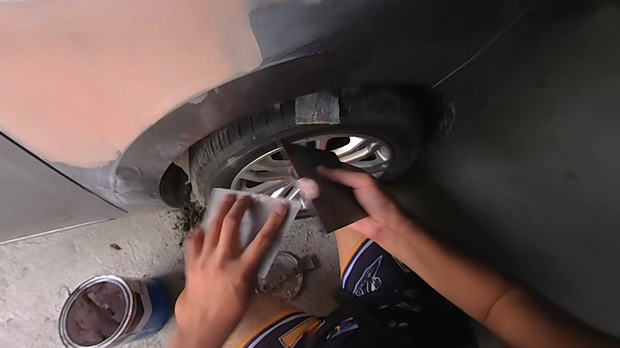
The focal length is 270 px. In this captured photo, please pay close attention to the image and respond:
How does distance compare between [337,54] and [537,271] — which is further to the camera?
[537,271]

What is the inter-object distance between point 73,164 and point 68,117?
0.294 feet

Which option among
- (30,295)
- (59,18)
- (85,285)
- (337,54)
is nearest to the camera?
(59,18)

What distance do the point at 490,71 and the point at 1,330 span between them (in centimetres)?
171.7

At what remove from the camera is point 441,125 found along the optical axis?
0.643 m

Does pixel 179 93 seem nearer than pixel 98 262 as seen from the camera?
Yes

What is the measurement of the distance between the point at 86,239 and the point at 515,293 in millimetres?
1589

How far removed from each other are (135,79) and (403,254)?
1.272ft

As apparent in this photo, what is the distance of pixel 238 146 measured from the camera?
0.470m

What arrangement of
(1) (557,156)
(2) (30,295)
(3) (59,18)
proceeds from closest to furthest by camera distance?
(3) (59,18), (2) (30,295), (1) (557,156)

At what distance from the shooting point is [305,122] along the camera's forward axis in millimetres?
430

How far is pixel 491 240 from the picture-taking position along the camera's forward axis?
1.038 meters

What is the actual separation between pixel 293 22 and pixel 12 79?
0.291 m

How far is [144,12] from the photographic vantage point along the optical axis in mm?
243

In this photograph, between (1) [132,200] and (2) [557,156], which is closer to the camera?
(1) [132,200]

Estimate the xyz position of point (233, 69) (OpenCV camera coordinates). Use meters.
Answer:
(-0.085, -0.115, 0.297)

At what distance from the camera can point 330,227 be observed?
30.0cm

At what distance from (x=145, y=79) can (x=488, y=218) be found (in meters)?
1.139

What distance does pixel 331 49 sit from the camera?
0.430 metres

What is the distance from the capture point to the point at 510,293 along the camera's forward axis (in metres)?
1.071

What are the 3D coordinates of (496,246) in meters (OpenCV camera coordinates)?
(0.719, 0.281, 1.039)

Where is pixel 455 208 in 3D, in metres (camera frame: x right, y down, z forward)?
(0.568, 0.135, 1.052)

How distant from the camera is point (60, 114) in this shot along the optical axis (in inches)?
12.30
